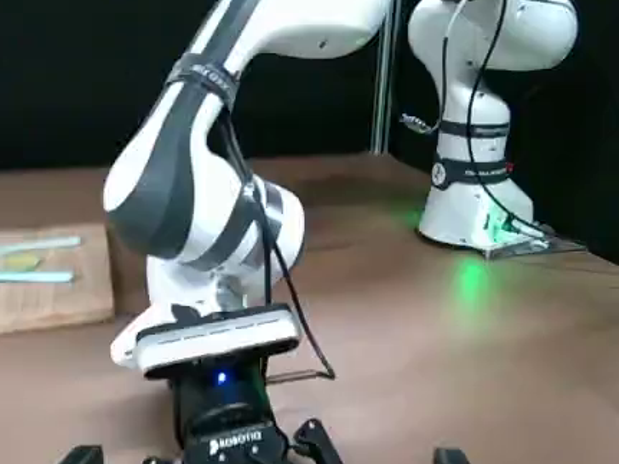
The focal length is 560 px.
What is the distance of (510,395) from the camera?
56.8cm

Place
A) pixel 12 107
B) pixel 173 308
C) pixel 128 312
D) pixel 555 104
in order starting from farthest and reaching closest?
pixel 12 107 → pixel 555 104 → pixel 128 312 → pixel 173 308

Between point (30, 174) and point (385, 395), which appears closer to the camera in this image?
point (385, 395)

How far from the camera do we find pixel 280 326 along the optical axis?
1.367 ft

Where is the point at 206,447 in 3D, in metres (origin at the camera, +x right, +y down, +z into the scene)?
(-0.073, 0.153, 0.384)

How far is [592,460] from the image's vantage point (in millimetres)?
482

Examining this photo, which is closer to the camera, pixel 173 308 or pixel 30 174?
pixel 173 308

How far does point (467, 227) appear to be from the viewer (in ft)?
3.020

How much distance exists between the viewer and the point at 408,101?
1456 mm

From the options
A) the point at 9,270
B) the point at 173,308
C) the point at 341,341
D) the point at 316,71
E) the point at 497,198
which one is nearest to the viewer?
the point at 173,308

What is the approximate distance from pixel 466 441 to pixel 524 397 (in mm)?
105

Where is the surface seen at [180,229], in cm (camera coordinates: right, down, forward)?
(-9.5, -0.2, 41.1)

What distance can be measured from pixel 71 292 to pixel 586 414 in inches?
24.46

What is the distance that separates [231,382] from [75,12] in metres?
1.073

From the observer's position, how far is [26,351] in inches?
24.21

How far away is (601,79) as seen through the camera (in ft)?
2.941

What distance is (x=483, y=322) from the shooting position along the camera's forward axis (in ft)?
2.332

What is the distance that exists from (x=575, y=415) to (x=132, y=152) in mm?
478

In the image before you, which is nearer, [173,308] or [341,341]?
[173,308]

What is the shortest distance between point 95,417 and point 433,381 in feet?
1.131

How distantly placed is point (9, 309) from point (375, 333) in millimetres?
451

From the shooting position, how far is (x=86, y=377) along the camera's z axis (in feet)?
1.879

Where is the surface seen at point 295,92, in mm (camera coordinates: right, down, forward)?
(-37, -350, 1438)
